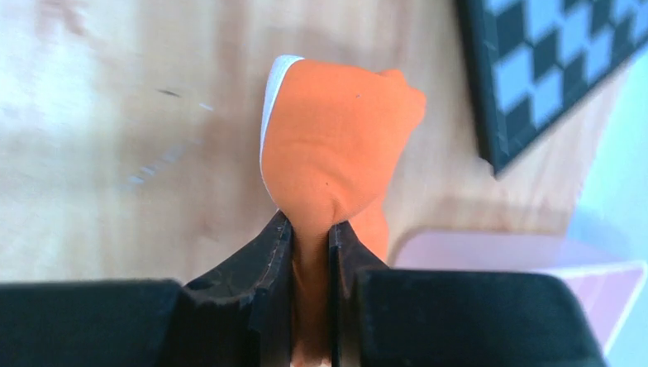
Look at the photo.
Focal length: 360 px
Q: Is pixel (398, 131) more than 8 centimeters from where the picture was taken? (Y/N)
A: Y
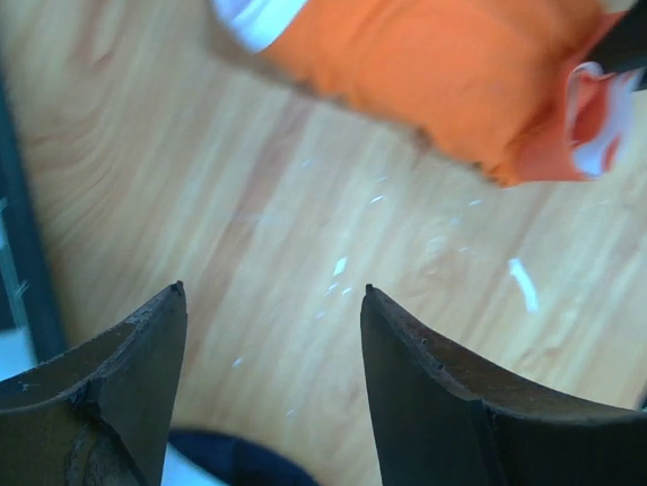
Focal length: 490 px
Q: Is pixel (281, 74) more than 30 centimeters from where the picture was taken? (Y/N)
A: N
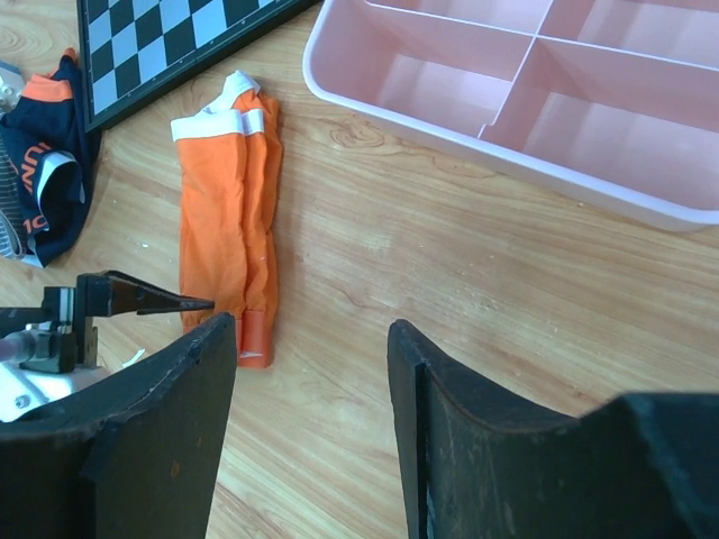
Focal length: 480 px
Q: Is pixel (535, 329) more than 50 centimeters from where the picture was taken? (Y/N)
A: N
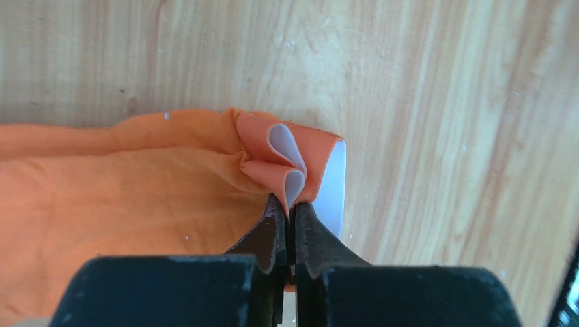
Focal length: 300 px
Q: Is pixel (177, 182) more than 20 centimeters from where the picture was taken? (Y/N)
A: N
